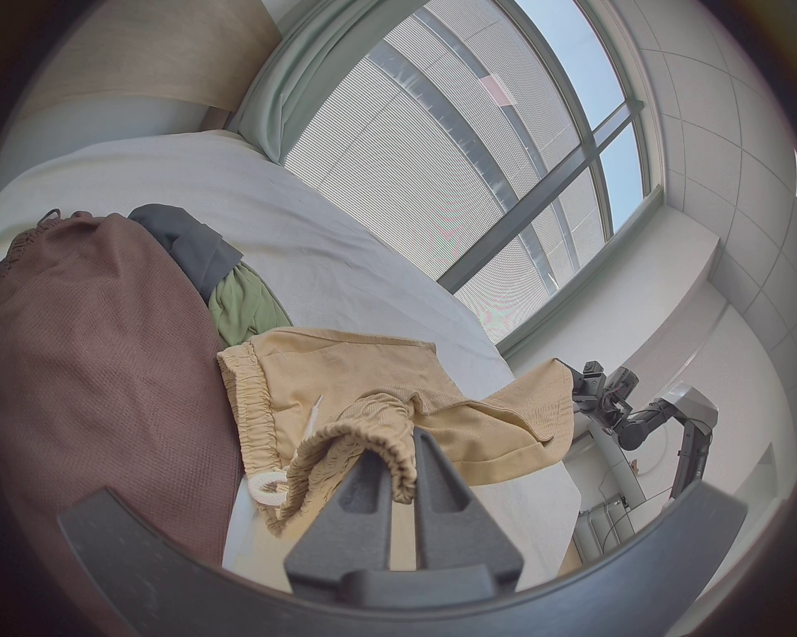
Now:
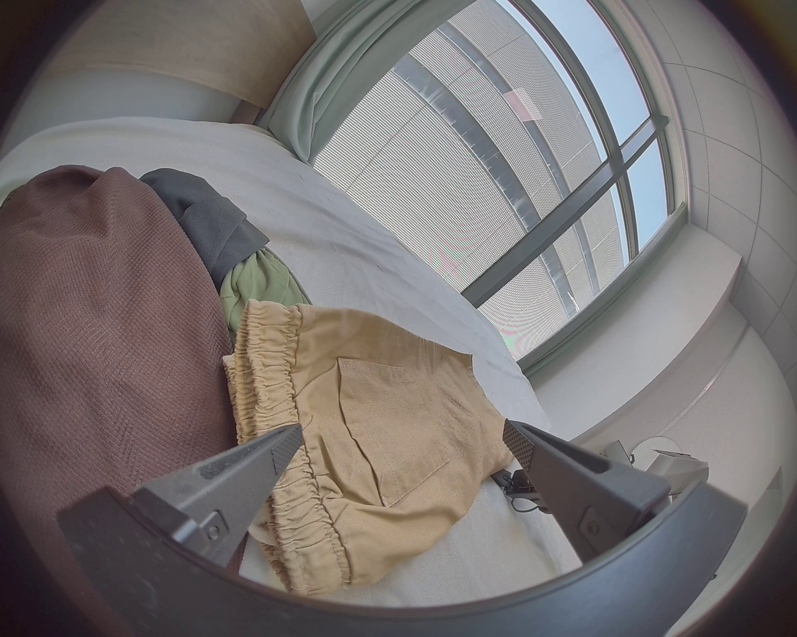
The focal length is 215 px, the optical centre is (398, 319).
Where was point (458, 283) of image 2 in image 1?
[439, 266]
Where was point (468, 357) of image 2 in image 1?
[433, 346]
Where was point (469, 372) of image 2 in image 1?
[433, 360]
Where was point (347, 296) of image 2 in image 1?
[315, 296]
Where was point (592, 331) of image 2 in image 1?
[568, 311]
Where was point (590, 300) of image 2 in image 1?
[568, 280]
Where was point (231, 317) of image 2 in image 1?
[218, 325]
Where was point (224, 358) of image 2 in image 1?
[218, 354]
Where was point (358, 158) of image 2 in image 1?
[329, 155]
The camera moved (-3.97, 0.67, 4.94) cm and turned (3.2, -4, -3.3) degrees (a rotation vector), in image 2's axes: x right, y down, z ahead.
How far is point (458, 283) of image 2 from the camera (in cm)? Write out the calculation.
Match in image 1: (439, 266)
Lens distortion: small
Without the rotation = (439, 266) rotated by (-3.2, 4, 3.3) degrees = (457, 281)
Disparity in y = 281 - 283 = -2 px, too small to triangulate
Depth by eye ≈ 148.3 cm
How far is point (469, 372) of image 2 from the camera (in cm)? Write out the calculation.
Match in image 1: (433, 360)
Lens distortion: small
Without the rotation = (433, 360) rotated by (-3.2, 4, 3.3) degrees = (446, 376)
Disparity in x = 446 - 469 = -23 px
Pixels from centre = 446 - 398 = 48 px
Depth = (focal length · move right - pixels from centre · move ahead) / disparity = (215 · (-3.97) - 48 · 4.94) / (-23) = (-853.55 - 237.12) / (-23) = -1090.67 / (-23) = 47.4 cm
